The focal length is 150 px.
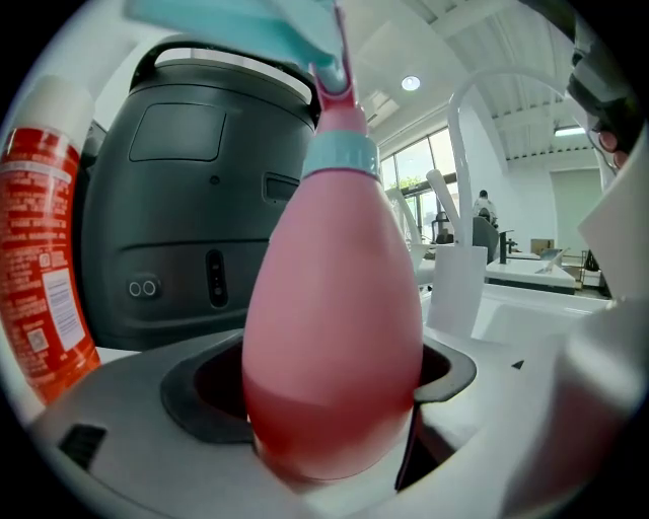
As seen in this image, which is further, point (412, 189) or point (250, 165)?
point (412, 189)

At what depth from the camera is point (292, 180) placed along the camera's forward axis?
290 millimetres

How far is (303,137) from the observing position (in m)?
0.31

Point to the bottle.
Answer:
[336, 304]

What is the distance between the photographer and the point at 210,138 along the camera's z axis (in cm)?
17.9

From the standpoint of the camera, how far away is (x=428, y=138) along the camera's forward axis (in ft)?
11.85

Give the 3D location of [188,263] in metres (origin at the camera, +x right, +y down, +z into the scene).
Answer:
(-0.199, 0.007, 0.180)

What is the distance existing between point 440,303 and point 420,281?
2.086 feet

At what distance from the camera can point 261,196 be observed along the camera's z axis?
249mm

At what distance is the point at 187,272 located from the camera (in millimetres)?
180

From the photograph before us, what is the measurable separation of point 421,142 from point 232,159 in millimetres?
6210

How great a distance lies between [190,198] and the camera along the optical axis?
0.576 feet

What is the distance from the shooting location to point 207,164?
184 mm

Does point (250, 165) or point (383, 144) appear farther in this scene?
point (383, 144)

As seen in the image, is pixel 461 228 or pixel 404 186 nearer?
pixel 461 228

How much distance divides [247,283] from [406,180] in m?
6.10

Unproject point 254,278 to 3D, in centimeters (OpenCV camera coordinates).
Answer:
(-12.1, 3.5, 24.9)

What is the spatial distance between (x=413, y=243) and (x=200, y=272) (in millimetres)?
823
